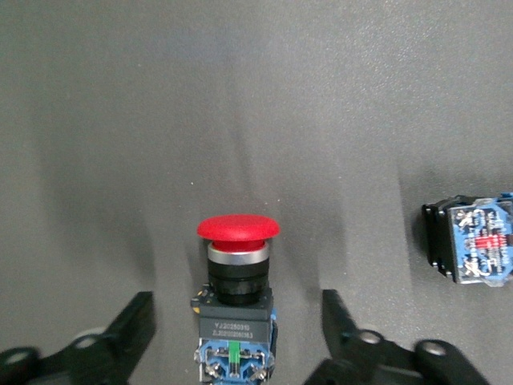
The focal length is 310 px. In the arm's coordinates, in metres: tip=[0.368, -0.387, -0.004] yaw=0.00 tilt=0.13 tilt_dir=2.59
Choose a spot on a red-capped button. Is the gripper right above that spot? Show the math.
Red-capped button: at (238, 228)
Where the gripper would land: (239, 313)
Gap right in the image ≈ 0.005 m
Gap up in the image ≈ 0.049 m
Image right, in the arm's axes = (cos(yaw), sin(yaw)) = (cos(0.00), sin(0.00)) = (1.000, 0.000)
Image up, in the arm's axes = (-sin(yaw), cos(yaw)) = (0.000, 1.000)
Move = gap right × image right + gap up × image up = 0.005 × (1.000, 0.000) + 0.049 × (0.000, 1.000) = (0.005, 0.049) m
Goal = tip + move = (0.368, -0.387) + (0.005, 0.049) = (0.373, -0.338) m
Length of the move = √(0.005² + 0.049²) = 0.049 m
Lined up (within 0.02 m)? 0.049 ≥ 0.02, so no
